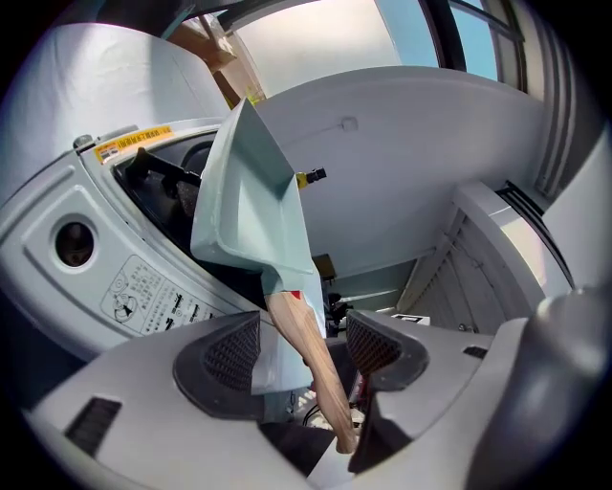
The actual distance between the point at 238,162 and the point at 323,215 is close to 135 centimetres.
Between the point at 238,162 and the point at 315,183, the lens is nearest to the point at 238,162.
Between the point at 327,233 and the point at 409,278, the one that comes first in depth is the point at 327,233.
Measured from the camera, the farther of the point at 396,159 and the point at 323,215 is the point at 323,215.
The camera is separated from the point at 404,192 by 126 centimetres.
